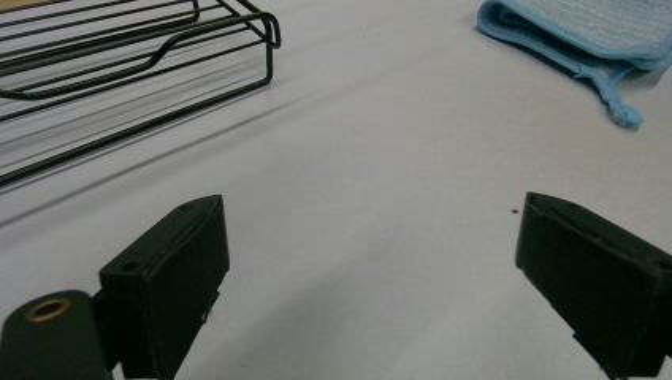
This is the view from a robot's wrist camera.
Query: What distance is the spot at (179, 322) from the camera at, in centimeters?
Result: ~7.0cm.
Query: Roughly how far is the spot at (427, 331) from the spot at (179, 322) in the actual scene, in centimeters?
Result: ~10.1cm.
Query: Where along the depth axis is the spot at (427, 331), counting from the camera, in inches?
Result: ~5.4in.
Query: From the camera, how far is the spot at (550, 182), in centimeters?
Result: ~19.6cm.
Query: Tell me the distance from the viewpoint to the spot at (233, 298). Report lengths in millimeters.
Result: ~140mm.
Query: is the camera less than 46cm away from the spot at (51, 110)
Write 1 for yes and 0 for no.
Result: 1
